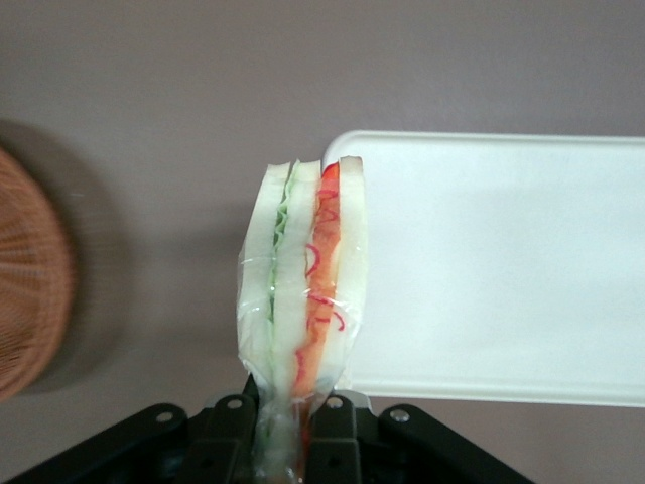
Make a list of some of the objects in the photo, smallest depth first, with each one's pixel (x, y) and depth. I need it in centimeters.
white rectangular tray: [503, 267]; 38.2 cm
brown wicker basket: [36, 263]; 38.5 cm

